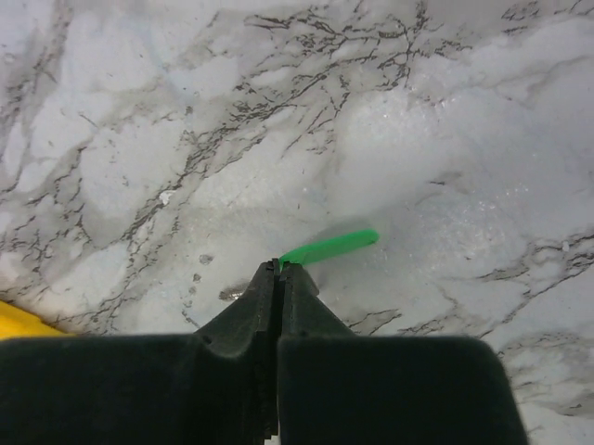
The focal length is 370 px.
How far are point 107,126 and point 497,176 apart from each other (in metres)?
0.189

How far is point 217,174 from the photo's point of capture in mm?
179

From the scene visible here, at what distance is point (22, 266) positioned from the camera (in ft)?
0.678

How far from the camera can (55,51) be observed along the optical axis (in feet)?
0.597

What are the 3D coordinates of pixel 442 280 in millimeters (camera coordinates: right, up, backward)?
(67, -26, -171)

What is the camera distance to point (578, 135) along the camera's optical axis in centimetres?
15.2

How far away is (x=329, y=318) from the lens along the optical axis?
88 mm

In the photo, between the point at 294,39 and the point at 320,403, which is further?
the point at 294,39

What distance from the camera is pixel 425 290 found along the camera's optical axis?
173mm

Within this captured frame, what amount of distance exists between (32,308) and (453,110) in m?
0.250

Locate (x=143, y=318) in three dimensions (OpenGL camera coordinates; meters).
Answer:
(-0.086, -0.052, -0.200)

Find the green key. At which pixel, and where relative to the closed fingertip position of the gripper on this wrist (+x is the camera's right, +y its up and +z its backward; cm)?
[329,248], offset (2.0, 0.8, -2.6)

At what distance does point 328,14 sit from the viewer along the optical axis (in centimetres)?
15.9

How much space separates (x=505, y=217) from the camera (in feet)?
0.530

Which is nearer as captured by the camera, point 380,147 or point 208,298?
point 380,147

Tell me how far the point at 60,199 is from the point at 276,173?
12.1cm

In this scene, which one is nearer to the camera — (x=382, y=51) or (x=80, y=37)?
(x=382, y=51)

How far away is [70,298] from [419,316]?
19.1 cm
